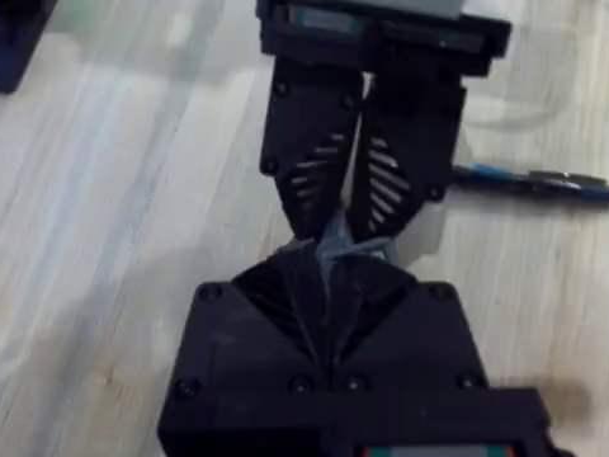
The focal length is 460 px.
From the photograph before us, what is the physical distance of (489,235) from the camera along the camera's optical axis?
0.298 meters

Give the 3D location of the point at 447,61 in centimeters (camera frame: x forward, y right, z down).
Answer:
(18.3, 5.7, -6.7)

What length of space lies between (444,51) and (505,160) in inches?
5.98

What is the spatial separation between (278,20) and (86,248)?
24.4 cm

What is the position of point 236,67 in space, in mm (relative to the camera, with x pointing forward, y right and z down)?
(359, -52, -124)

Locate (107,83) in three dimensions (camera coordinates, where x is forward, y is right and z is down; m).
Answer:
(0.377, -0.158, -0.117)

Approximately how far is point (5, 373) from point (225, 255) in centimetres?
17.6

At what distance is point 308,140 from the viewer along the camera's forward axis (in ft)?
0.685

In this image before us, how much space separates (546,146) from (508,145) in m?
0.024

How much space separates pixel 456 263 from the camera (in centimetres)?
29.7

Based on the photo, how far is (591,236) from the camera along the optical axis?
28.6 centimetres

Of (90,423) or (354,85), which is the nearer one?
(354,85)

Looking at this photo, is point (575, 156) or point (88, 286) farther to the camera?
point (88, 286)

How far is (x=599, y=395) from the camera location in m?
0.266

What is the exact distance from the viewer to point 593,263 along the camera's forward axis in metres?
0.283

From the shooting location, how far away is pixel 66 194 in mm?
360

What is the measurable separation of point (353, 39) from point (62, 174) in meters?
0.279

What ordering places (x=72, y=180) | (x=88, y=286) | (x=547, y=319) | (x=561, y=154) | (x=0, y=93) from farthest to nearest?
(x=0, y=93) > (x=72, y=180) > (x=88, y=286) > (x=561, y=154) > (x=547, y=319)

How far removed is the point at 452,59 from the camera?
182mm

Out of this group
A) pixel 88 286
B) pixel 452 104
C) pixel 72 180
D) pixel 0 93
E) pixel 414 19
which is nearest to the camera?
pixel 414 19

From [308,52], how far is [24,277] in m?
0.286

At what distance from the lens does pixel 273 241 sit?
32.2 cm
